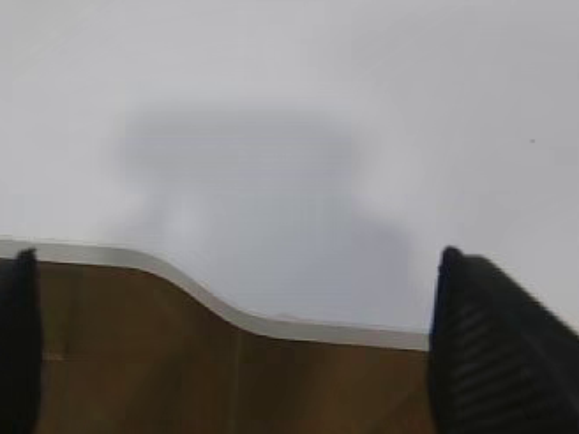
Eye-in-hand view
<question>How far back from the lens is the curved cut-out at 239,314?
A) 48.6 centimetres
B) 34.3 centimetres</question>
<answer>B</answer>
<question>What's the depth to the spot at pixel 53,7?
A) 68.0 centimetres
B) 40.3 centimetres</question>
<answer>B</answer>
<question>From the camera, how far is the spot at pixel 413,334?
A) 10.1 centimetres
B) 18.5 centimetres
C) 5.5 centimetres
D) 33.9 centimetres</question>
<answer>D</answer>
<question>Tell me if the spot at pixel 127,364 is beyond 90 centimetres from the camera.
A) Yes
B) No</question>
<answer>A</answer>
